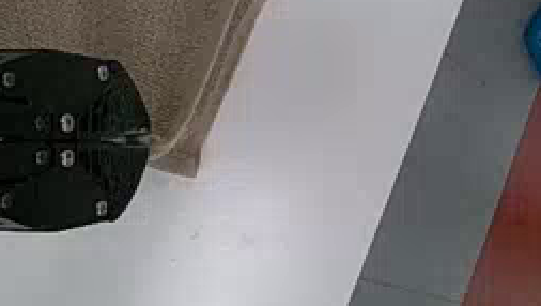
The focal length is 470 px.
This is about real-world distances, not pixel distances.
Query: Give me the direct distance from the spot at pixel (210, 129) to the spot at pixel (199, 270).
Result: ~9.8 centimeters
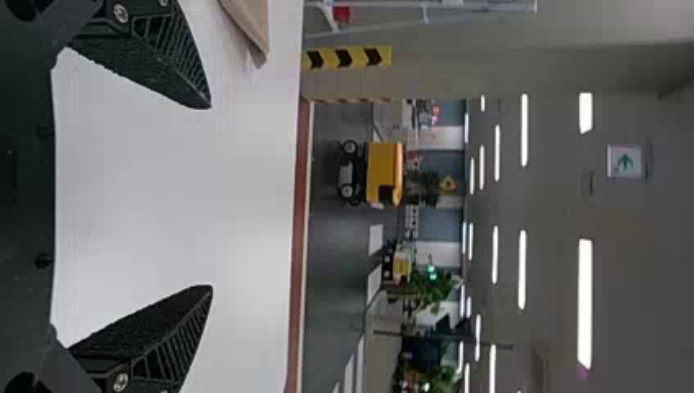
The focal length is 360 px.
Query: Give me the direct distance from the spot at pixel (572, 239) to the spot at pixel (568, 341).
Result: ~118.5 centimeters
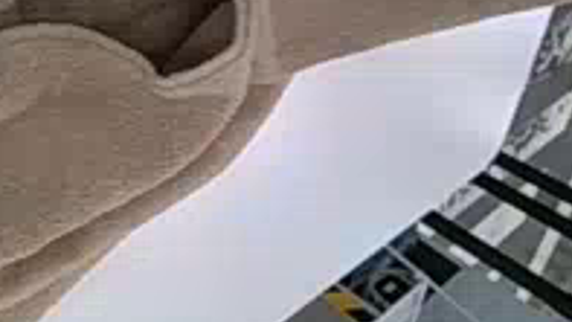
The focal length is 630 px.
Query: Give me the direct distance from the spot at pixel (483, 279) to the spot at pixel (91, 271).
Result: ~263.3 centimeters
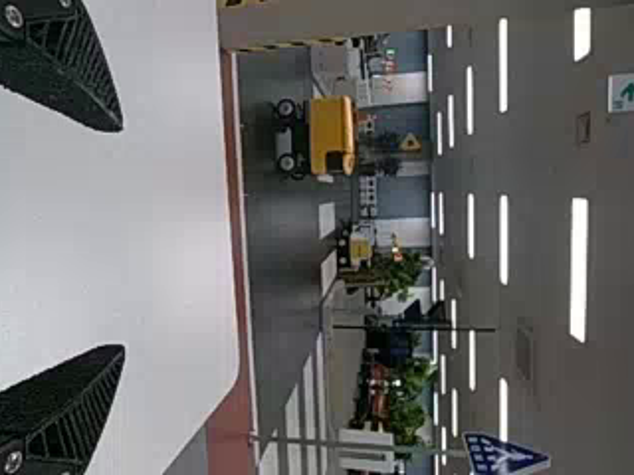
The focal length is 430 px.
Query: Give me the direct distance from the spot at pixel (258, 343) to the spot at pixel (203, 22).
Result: ~318.7 centimeters
